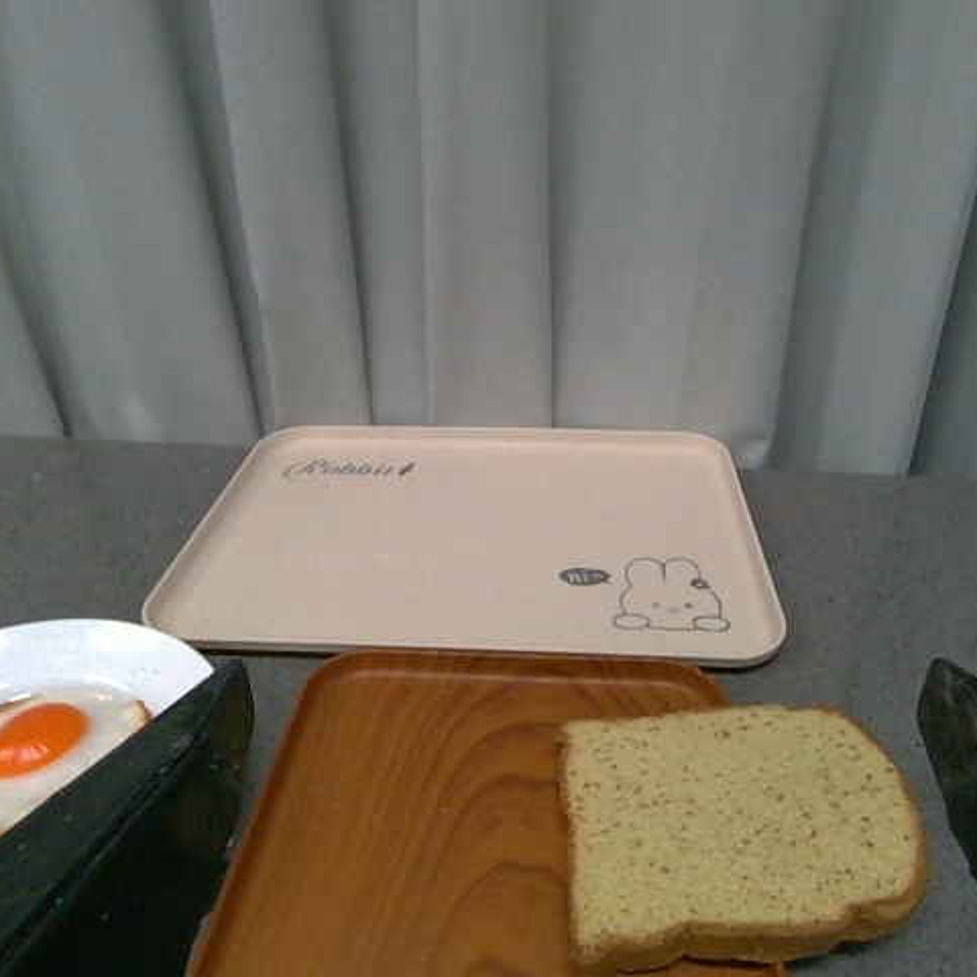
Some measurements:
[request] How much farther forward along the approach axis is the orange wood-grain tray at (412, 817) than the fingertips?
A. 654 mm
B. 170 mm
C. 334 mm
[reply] B. 170 mm
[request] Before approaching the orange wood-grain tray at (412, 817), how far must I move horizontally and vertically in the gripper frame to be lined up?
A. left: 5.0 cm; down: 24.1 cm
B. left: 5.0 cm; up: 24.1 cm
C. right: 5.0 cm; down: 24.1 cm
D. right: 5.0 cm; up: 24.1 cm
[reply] A. left: 5.0 cm; down: 24.1 cm
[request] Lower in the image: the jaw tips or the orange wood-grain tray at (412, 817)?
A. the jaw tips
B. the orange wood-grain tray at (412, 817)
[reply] B. the orange wood-grain tray at (412, 817)
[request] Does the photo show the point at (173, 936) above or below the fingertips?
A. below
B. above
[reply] A. below
